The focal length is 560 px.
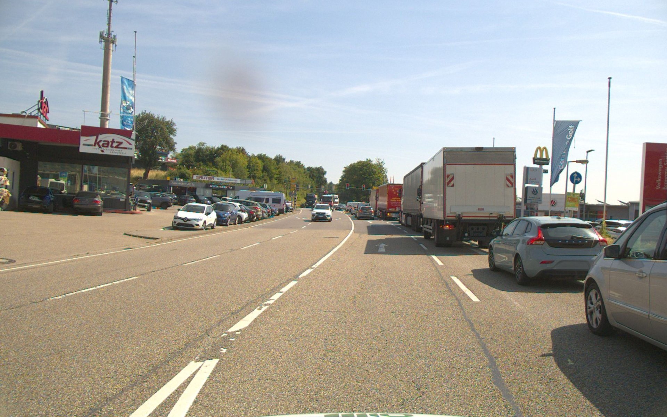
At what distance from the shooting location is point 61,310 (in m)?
8.27

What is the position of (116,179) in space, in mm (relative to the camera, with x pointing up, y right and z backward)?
(1726, -15510, -39103)

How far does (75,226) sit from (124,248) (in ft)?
26.2

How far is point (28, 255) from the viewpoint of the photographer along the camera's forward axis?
1605 centimetres

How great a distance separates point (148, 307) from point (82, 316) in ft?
3.28

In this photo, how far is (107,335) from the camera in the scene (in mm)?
6700

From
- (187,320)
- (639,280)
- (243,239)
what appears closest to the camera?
(639,280)

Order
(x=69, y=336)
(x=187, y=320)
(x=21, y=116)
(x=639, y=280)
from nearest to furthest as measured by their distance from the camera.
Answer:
(x=639, y=280) < (x=69, y=336) < (x=187, y=320) < (x=21, y=116)

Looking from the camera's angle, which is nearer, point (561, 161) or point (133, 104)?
point (561, 161)

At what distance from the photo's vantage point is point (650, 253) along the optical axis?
6301 mm

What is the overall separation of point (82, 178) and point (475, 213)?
28.8m

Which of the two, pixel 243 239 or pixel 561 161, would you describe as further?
pixel 561 161

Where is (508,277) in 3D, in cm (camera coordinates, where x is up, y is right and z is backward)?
(-156, 387, -1281)

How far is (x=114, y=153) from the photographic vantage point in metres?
33.9

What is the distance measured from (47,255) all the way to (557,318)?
47.4 feet

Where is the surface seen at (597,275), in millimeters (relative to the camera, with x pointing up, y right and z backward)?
(-856, 3284, -7126)

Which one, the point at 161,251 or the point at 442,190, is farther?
the point at 442,190

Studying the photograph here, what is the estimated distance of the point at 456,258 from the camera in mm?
17725

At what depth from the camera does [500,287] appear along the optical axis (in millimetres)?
11195

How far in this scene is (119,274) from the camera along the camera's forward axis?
12.8 meters

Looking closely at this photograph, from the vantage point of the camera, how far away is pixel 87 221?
97.9ft

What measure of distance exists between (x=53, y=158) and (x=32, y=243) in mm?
21196

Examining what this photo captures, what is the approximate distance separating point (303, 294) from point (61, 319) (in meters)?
3.96
